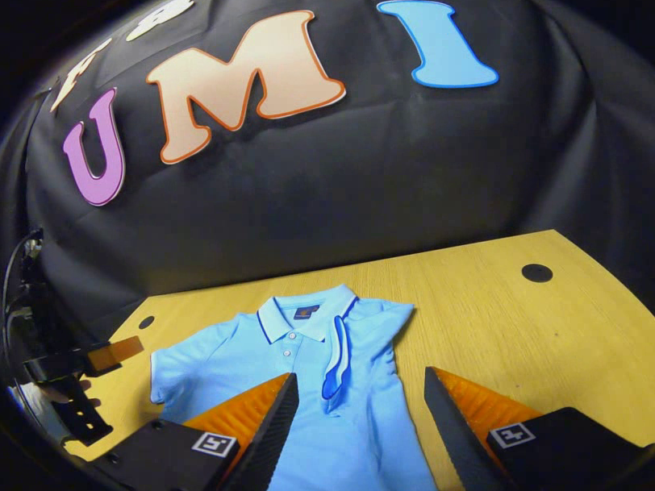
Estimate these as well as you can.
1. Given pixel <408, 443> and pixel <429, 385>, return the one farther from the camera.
pixel <408, 443>
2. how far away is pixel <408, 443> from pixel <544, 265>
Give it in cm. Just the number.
38.5
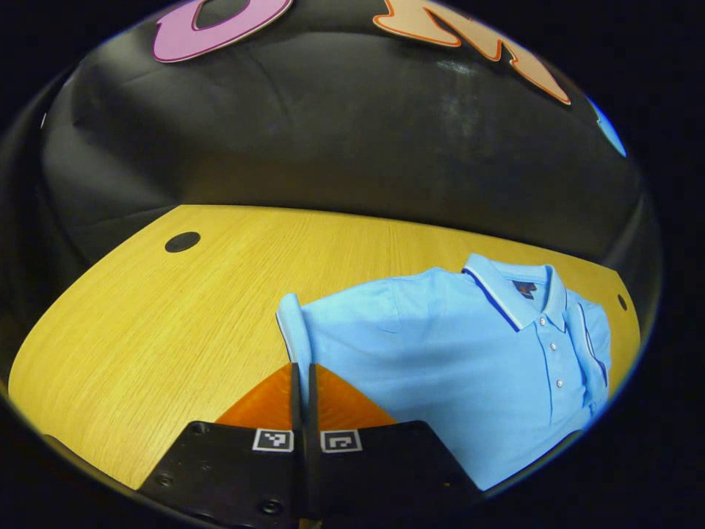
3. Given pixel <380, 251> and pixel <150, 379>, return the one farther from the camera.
pixel <380, 251>
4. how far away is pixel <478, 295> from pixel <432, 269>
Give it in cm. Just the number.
5.7
